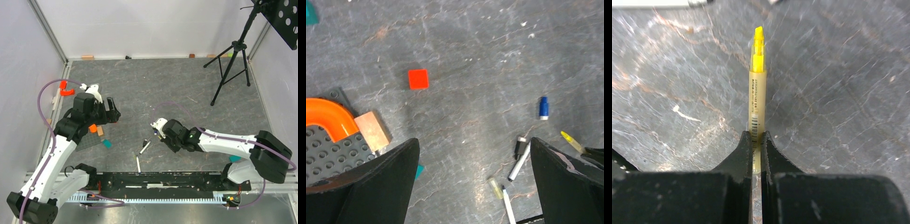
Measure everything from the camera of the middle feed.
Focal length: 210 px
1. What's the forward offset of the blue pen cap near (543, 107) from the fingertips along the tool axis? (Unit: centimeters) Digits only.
16.4
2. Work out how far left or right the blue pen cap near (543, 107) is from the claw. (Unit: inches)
4.8 to the right
